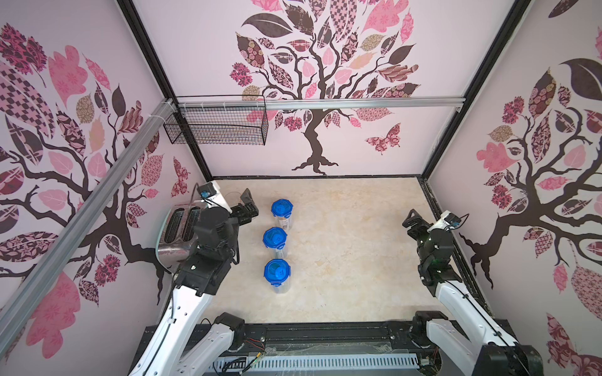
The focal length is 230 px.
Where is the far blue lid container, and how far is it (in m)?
(282, 209), 0.922 m
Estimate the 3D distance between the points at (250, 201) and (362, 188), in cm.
74.0
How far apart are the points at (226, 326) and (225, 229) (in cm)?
35.1
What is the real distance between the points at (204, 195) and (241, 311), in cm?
50.4
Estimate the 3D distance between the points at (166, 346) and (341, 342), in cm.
54.8
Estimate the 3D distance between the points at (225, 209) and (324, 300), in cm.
55.3
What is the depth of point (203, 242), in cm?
47.1
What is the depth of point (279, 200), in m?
0.955
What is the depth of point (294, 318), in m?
0.800
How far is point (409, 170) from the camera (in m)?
1.312
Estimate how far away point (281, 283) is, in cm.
74.1
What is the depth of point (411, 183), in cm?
121.6
